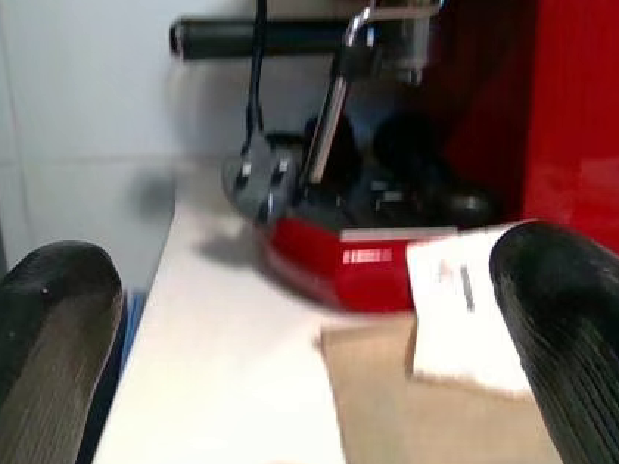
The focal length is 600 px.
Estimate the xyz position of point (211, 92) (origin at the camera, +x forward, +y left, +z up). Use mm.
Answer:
(497, 83, 118)

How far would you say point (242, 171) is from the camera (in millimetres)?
340

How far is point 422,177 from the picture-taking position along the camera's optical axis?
1.280ft

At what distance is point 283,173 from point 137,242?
24.6cm

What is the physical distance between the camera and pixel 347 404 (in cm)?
27.9

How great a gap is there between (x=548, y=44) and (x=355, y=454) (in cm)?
21.5

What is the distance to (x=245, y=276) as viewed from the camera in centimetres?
39.5

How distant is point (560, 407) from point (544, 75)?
10.16 inches

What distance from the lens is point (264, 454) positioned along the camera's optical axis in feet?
0.801

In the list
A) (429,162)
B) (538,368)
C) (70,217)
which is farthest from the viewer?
(70,217)

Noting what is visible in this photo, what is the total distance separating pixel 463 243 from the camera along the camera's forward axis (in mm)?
318

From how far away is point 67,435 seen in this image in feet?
0.258

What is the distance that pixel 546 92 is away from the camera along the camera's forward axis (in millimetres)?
309

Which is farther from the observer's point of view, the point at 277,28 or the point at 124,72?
the point at 124,72

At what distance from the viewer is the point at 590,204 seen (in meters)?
0.331

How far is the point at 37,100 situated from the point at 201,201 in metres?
0.163

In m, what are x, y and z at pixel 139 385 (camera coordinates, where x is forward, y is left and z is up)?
(0.281, 0.081, -0.073)

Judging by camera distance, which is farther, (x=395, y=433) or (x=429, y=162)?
(x=429, y=162)

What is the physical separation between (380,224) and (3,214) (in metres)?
0.351

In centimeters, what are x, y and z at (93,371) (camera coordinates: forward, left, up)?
(9.1, 3.3, -2.2)

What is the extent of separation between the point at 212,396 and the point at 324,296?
8.6cm

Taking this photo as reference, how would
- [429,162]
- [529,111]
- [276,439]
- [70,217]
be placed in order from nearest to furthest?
[276,439] → [529,111] → [429,162] → [70,217]

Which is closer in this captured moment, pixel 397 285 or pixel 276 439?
pixel 276 439
